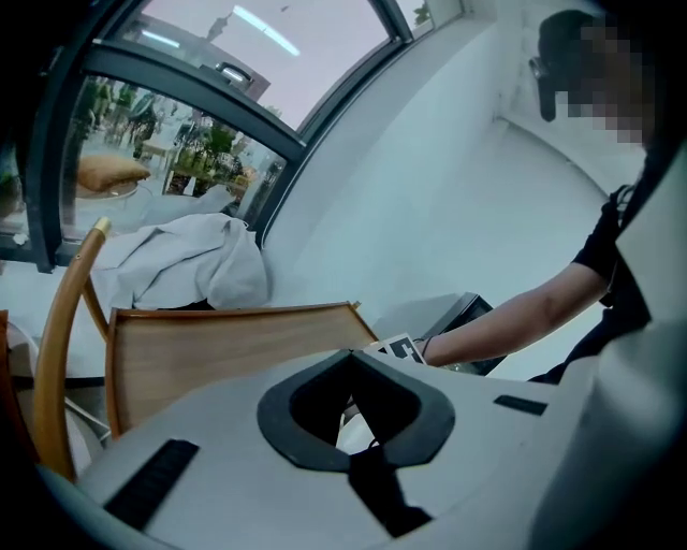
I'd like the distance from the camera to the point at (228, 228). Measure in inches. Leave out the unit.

18.5

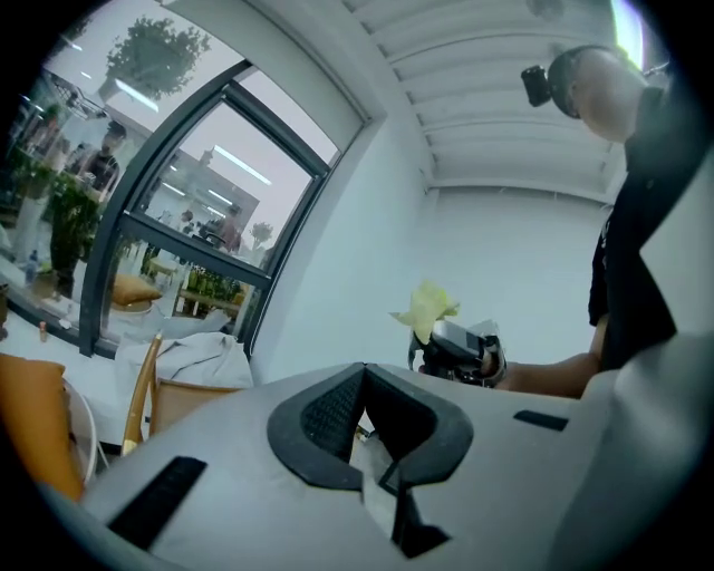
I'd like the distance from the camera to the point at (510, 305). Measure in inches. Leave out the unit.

42.3

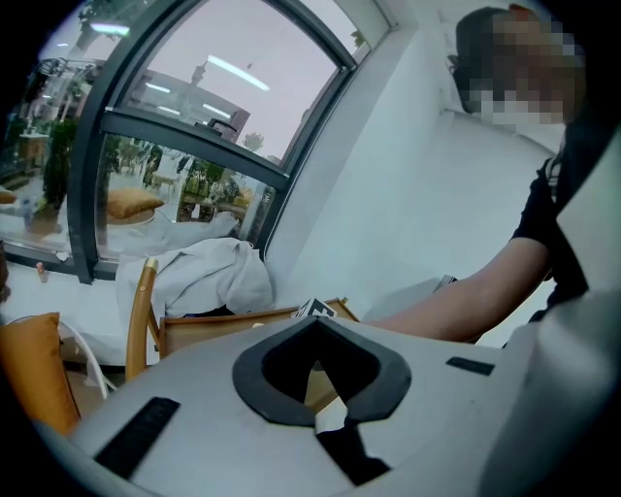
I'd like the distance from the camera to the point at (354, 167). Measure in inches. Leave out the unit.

22.0

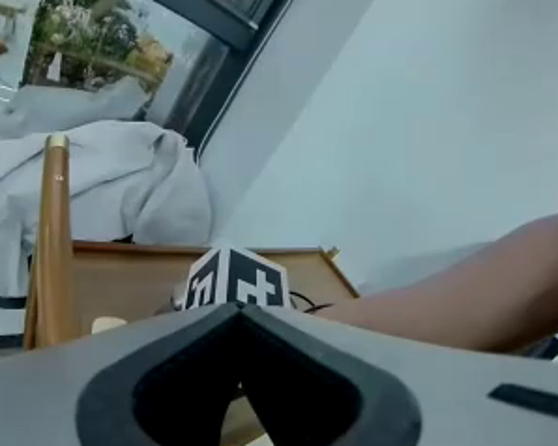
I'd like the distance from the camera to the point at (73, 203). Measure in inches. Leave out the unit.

20.3

